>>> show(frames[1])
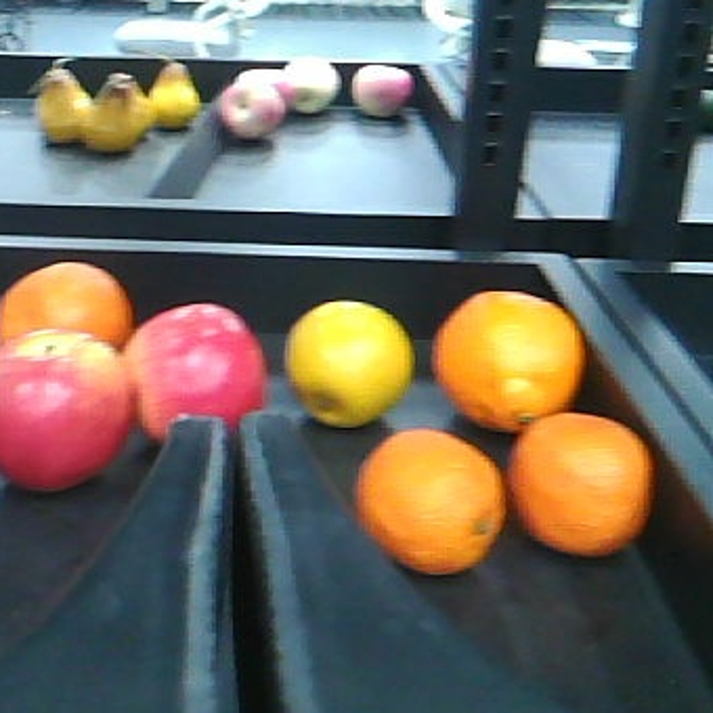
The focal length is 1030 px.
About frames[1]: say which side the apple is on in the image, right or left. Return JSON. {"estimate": "left"}
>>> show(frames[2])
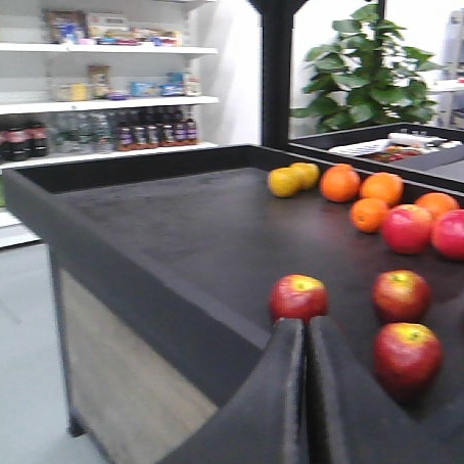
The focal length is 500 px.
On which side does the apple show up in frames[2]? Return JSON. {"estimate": "right"}
